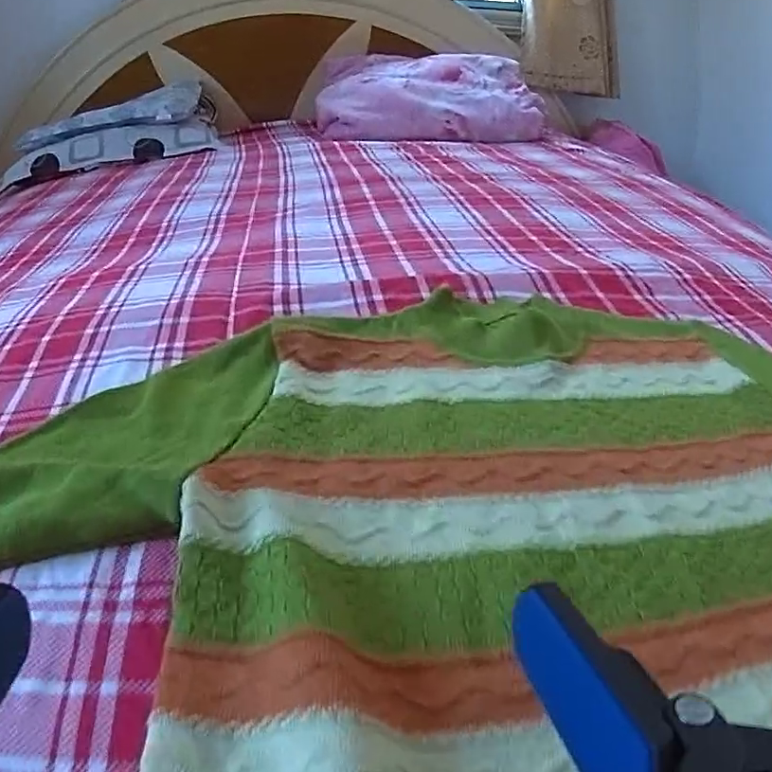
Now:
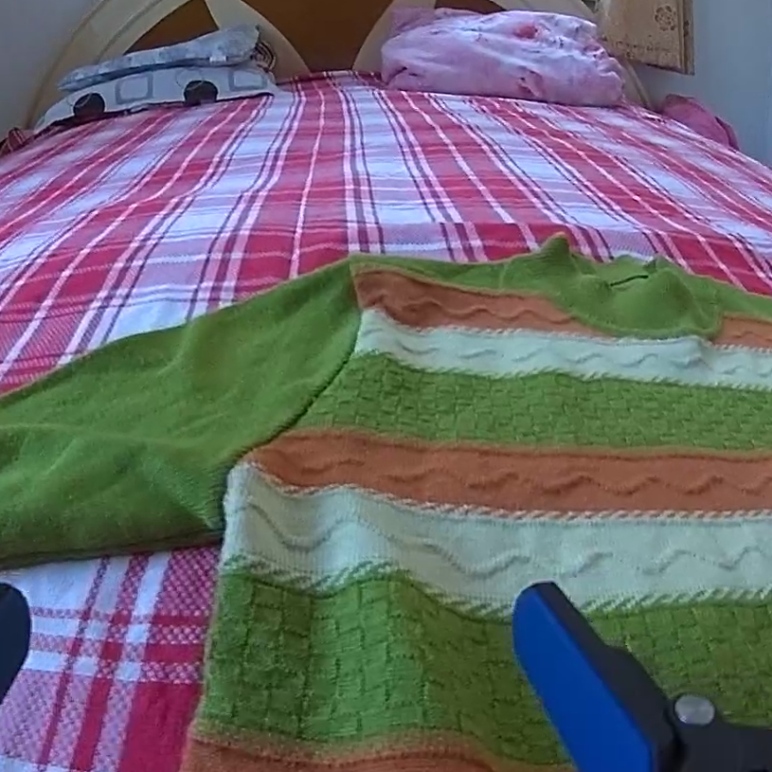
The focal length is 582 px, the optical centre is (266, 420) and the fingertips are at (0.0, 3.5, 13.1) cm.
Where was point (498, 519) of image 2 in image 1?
[369, 504]
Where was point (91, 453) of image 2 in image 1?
[86, 477]
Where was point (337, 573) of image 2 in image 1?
[256, 541]
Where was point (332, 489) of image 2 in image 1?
[253, 490]
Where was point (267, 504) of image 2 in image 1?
[209, 502]
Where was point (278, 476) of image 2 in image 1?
[217, 484]
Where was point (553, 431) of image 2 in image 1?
[418, 442]
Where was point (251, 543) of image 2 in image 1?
[199, 525]
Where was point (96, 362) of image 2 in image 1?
[81, 412]
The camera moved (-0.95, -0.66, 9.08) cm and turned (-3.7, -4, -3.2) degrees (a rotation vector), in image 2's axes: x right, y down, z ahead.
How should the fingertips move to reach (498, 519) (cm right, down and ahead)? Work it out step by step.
Same point in image 1: (369, 504)
Lens distortion: too large to triangulate
Depth: about 17.2 cm
Right of the camera: about 7.3 cm
Down from the camera: about 3.1 cm
Offset = (right, down, depth) - fingertips = (7.3, 3.1, 17.2) - (0.0, 3.5, 13.1) = (7.3, -0.4, 4.1) cm
Is that point where the fingertips would close? no
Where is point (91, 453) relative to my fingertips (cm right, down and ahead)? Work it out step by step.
Same point in image 1: (86, 477)
Lens distortion: too large to triangulate
Depth: about 20.6 cm
Right of the camera: about -6.4 cm
Down from the camera: about 1.2 cm
Offset = (right, down, depth) - fingertips = (-6.4, 1.2, 20.6) - (0.0, 3.5, 13.1) = (-6.4, -2.3, 7.5) cm
Is that point where the fingertips would close? no
